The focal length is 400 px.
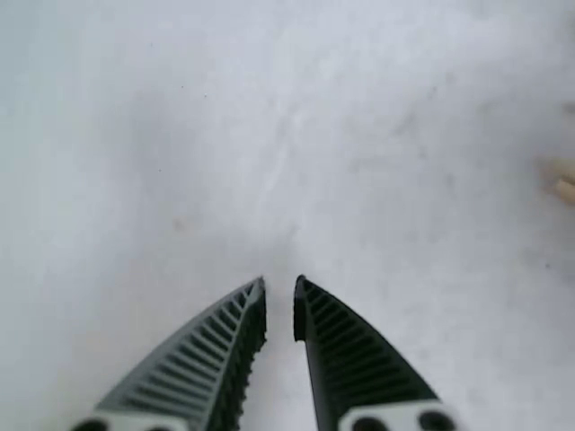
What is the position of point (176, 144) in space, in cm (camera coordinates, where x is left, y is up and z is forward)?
(5.1, 3.2, 18.6)

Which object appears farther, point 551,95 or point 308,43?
point 308,43

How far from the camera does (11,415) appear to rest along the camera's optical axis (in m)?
0.175

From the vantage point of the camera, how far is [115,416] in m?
0.078

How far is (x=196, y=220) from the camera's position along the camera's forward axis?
0.175 meters

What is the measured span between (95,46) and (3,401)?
17.5 centimetres

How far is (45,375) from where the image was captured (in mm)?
175

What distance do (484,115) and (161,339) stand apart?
6.11 inches

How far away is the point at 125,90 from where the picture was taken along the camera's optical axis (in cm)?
20.0

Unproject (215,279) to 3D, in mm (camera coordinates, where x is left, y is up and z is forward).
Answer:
(30, -27, 167)

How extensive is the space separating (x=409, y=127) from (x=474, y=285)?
0.214ft

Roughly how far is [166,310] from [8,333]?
7.9 centimetres

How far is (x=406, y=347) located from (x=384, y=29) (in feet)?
0.425

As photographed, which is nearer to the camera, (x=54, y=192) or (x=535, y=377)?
(x=535, y=377)

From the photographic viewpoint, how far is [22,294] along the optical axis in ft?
0.614

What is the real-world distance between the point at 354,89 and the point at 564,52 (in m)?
0.080

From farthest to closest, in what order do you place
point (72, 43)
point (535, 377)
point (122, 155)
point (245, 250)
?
point (72, 43)
point (122, 155)
point (245, 250)
point (535, 377)

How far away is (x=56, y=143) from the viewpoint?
20.3 centimetres

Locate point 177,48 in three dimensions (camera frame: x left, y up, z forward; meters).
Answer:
(0.053, 0.081, 0.198)

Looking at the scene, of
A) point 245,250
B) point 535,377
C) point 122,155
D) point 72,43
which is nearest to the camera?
point 535,377

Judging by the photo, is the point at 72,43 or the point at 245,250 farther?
the point at 72,43

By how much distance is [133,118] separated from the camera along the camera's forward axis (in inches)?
7.68

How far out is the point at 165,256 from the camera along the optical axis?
0.175 meters
